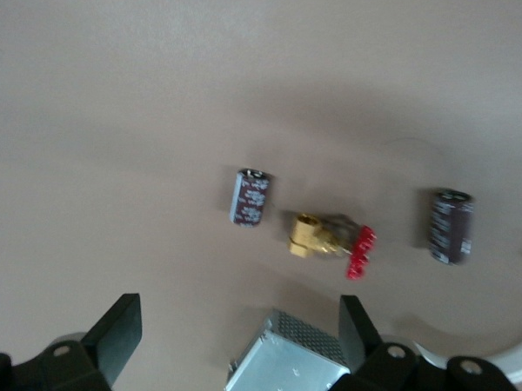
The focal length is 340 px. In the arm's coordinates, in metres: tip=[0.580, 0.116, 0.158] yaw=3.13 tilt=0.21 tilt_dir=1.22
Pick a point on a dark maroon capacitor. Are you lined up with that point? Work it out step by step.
Dark maroon capacitor: at (251, 182)
Where the gripper would land: (261, 209)
Offset right in the image ≈ -0.007 m
Offset up in the image ≈ 0.026 m
Image right, in the arm's axes = (cos(yaw), sin(yaw)) = (cos(3.13), sin(3.13)) = (-1.000, 0.012)
Image up, in the arm's axes = (-sin(yaw), cos(yaw)) = (-0.012, -1.000)
Move = offset right × image right + offset up × image up = -0.007 × (-1.000, 0.012) + 0.026 × (-0.012, -1.000) = (0.007, -0.026) m
Target = tip + move = (0.580, 0.116) + (0.007, -0.026) = (0.587, 0.090) m
Distance to move = √(0.007² + (-0.026)²) = 0.027 m
Lined up (within 0.02 m)? 0.027 ≥ 0.02, so no
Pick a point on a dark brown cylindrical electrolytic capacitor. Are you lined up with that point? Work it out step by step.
Dark brown cylindrical electrolytic capacitor: at (452, 206)
Where the gripper would land: (261, 209)
Offset right in the image ≈ 0.166 m
Offset up in the image ≈ 0.006 m
Image right, in the arm's axes = (cos(yaw), sin(yaw)) = (cos(3.13), sin(3.13)) = (-1.000, 0.012)
Image up, in the arm's axes = (-sin(yaw), cos(yaw)) = (-0.012, -1.000)
Move = offset right × image right + offset up × image up = 0.166 × (-1.000, 0.012) + 0.006 × (-0.012, -1.000) = (-0.166, -0.004) m
Target = tip + move = (0.580, 0.116) + (-0.166, -0.004) = (0.414, 0.112) m
Distance to move = √((-0.166)² + (-0.004)²) = 0.166 m
Lined up (within 0.02 m)? 0.166 ≥ 0.02, so no
